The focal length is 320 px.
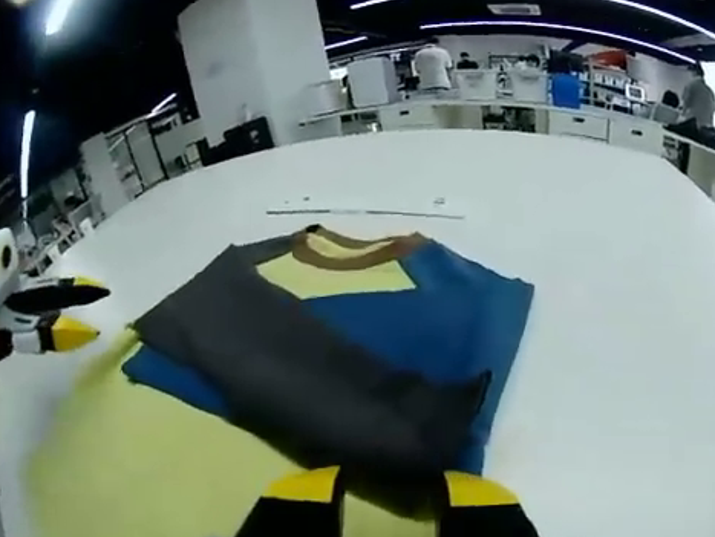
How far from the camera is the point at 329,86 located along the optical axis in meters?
2.29

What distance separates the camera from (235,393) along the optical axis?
0.18 metres

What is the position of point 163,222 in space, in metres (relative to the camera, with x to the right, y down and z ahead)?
(-0.467, -0.128, 0.674)

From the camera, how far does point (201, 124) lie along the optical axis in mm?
2884

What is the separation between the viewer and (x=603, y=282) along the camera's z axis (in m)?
0.20

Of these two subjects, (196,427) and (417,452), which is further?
(196,427)

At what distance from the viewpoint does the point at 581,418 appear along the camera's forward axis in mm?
120

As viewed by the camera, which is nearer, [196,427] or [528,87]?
[196,427]

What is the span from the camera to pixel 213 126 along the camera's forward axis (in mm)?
2826

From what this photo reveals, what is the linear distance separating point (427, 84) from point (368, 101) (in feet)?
6.75

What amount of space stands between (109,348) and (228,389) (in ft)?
0.69

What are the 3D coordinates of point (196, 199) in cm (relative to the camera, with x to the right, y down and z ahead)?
(-42.3, -19.5, 76.6)

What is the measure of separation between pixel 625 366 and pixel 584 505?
93 millimetres

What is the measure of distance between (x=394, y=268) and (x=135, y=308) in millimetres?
316

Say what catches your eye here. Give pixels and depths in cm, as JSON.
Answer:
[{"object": "white table", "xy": [642, 328], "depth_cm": 15.4}, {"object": "pale yellow template", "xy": [152, 496], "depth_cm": 12.4}, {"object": "garment", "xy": [333, 338], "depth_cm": 20.3}, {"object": "thin white strip", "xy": [366, 210], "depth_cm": 39.7}]

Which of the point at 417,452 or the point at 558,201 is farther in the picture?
the point at 558,201

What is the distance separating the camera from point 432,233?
311 millimetres

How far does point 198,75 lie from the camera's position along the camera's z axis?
2563 millimetres
